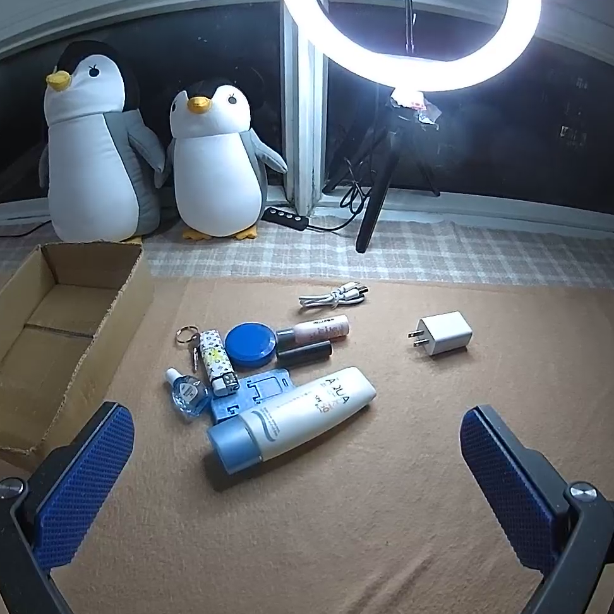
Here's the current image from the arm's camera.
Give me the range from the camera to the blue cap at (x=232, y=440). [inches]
about 10.9 in
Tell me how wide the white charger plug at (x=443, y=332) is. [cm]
about 3.9 cm
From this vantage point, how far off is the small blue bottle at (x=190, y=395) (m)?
about 0.319 m
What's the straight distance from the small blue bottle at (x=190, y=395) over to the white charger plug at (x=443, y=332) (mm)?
about 246 mm
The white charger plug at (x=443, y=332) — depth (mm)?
about 366 mm
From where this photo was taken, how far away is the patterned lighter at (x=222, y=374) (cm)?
about 33.8 cm
